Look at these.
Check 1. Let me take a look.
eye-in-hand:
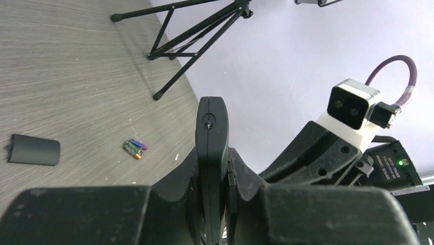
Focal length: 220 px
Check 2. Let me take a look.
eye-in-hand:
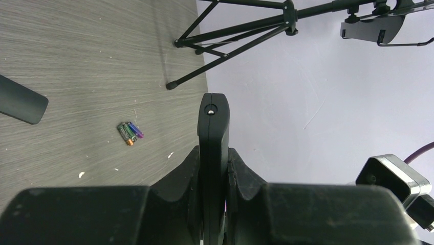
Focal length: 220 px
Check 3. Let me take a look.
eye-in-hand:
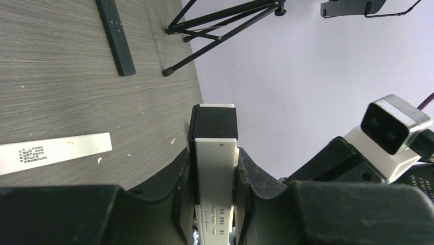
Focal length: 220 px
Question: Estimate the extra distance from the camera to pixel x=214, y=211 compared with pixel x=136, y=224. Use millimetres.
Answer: About 80 mm

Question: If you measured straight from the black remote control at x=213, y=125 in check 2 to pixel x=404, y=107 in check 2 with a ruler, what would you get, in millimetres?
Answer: About 762 mm

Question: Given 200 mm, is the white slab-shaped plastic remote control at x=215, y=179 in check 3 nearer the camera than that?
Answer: Yes

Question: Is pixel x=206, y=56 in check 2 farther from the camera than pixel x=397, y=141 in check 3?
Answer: Yes

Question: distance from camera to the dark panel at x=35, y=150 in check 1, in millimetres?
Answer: About 299 mm

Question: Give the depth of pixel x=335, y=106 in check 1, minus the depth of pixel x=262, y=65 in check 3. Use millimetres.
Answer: -518 mm

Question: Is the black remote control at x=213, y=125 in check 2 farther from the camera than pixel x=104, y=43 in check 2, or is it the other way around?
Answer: Pixel x=104, y=43 in check 2

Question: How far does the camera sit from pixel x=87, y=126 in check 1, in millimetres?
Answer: About 387 mm

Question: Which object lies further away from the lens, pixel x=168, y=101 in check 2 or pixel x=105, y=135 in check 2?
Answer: Pixel x=168, y=101 in check 2

